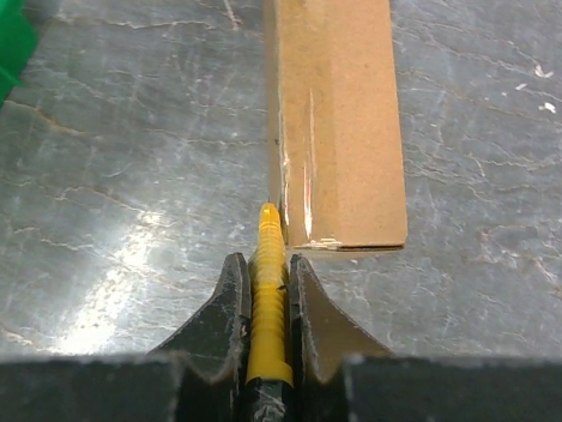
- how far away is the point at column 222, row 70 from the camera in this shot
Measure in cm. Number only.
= 29.3
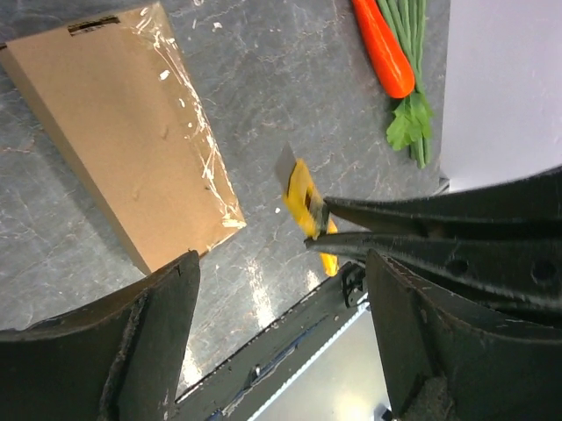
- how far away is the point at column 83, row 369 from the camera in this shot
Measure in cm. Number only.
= 6.3
